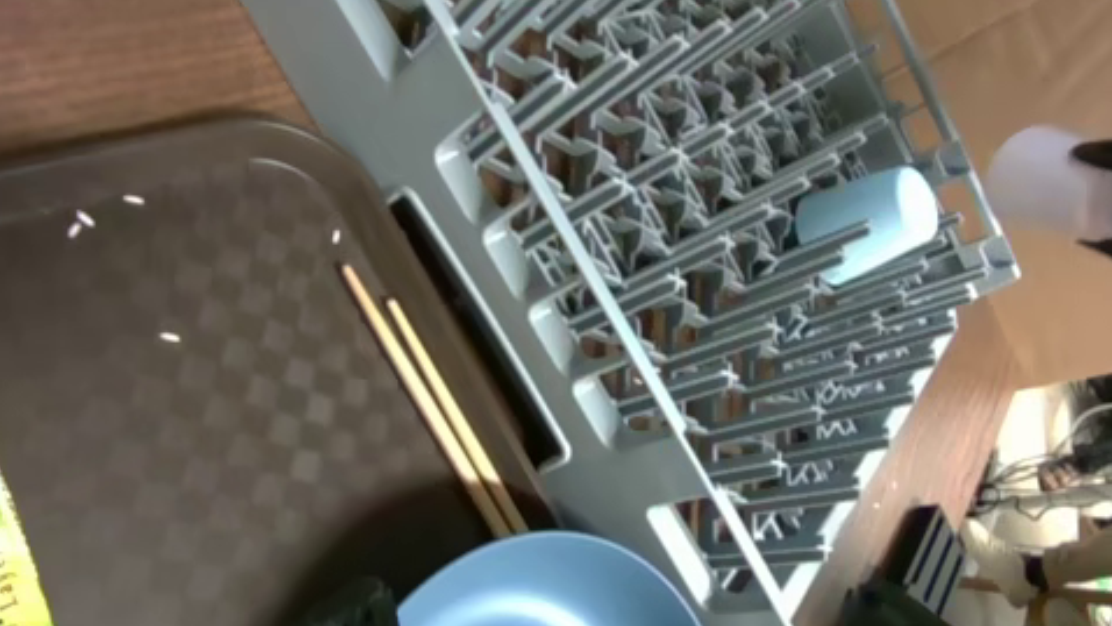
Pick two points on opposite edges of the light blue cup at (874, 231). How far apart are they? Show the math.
Actual span: about 6.5 cm
Endpoints: (850, 183), (889, 262)
Span in pixels = sqrt((889 - 850)^2 + (262 - 183)^2) = 88 px
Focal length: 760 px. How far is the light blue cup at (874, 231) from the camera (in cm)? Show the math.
Depth = focal length * actual span / span in pixels = 760 * 6.5 / 88 = 56.1 cm
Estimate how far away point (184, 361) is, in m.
0.289
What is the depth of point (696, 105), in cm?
54.3
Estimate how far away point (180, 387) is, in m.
0.287
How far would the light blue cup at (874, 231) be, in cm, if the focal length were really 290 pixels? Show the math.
Depth = focal length * actual span / span in pixels = 290 * 6.5 / 88 = 21.4 cm
